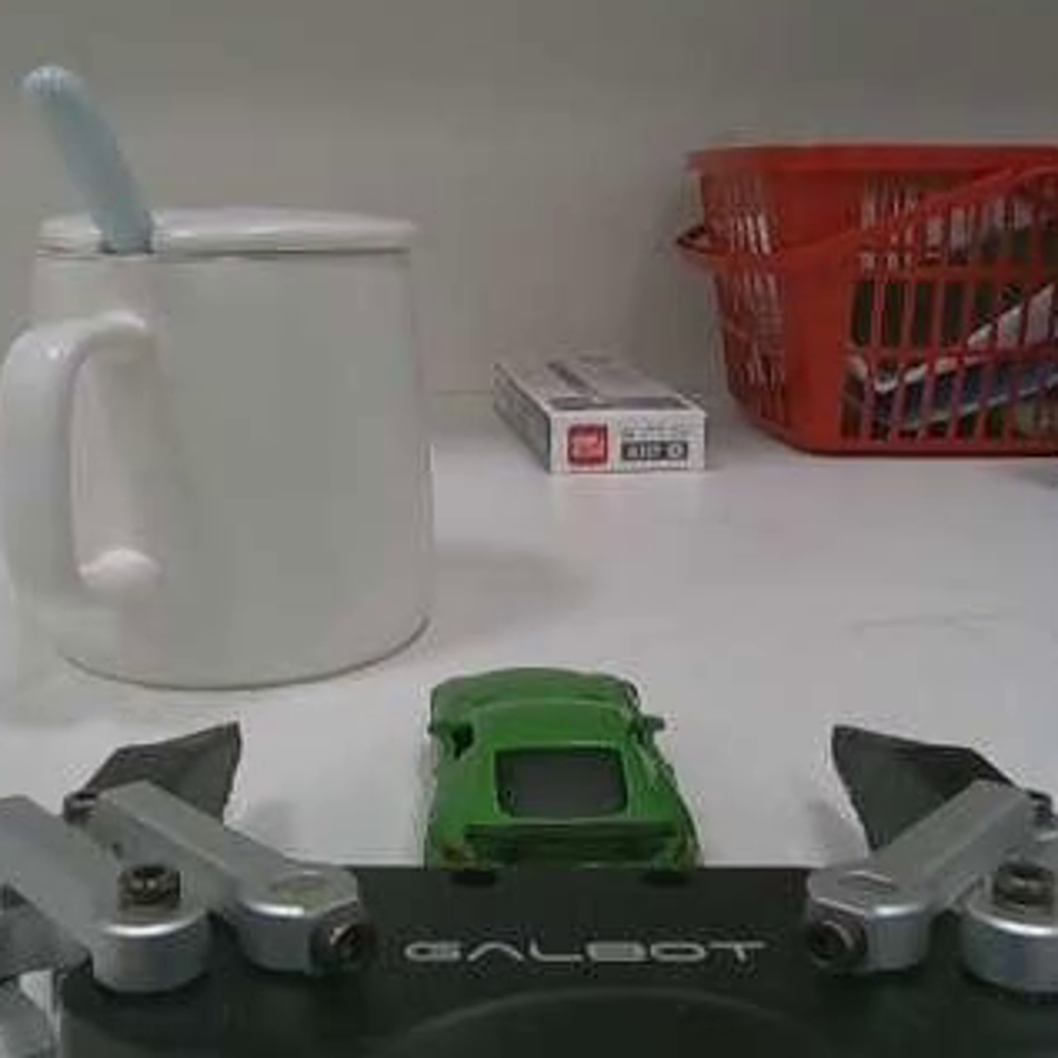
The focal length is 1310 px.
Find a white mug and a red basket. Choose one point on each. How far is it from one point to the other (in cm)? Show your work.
White mug: at (211, 402), depth ≈ 25.9 cm
Red basket: at (896, 278), depth ≈ 46.8 cm
Gap across the image ≈ 20.9 cm
Depth gap = 46.8 - 25.9 = 20.9 cm
Straight-line distance = √(gap across the image² + depth gap²) = √(20.9² + 20.9²) = 29.6 cm
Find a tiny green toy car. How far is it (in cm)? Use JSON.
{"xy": [552, 775], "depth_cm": 19.7}
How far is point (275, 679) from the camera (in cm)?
27.3
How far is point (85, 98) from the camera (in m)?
0.24
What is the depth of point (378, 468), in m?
0.28
